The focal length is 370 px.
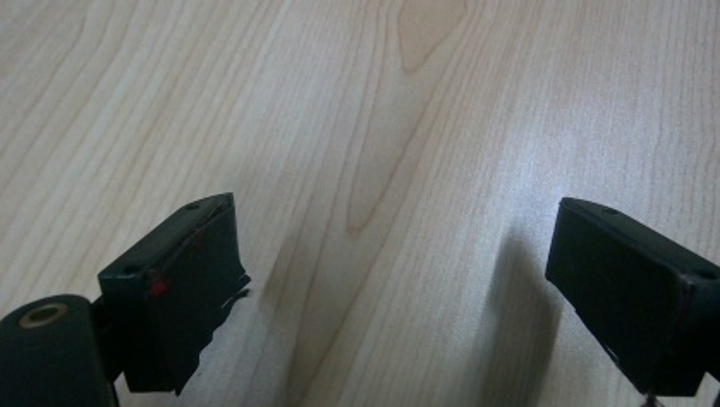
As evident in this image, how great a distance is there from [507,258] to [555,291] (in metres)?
0.015

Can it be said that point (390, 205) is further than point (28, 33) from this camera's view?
No

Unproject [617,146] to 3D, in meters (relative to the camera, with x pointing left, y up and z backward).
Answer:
(-0.080, 0.018, -0.116)

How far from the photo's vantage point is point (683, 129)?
0.116 meters

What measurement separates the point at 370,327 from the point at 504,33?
0.109 metres

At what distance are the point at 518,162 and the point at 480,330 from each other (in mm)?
52

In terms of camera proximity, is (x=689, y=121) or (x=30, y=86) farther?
(x=30, y=86)

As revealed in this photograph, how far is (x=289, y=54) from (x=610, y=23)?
4.47 inches

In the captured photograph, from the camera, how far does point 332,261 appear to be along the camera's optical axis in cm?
11.1

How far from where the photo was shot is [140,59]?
5.47 inches

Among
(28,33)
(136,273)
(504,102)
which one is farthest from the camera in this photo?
(28,33)

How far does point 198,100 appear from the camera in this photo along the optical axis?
0.131 meters

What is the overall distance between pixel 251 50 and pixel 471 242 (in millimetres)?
103

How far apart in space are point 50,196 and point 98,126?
0.093 ft

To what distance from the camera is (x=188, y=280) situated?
0.069m

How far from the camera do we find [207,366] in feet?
0.341

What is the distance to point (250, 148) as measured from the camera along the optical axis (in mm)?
124

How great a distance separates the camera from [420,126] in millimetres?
122

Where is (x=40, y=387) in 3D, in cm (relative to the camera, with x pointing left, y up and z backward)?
(4.0, -2.3, -4.6)

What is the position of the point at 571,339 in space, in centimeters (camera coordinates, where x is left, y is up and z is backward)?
(-5.7, -3.7, -10.0)

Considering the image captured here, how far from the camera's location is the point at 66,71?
0.140 metres

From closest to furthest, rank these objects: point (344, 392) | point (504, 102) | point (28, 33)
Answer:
point (344, 392) → point (504, 102) → point (28, 33)

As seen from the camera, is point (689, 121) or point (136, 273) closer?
point (136, 273)
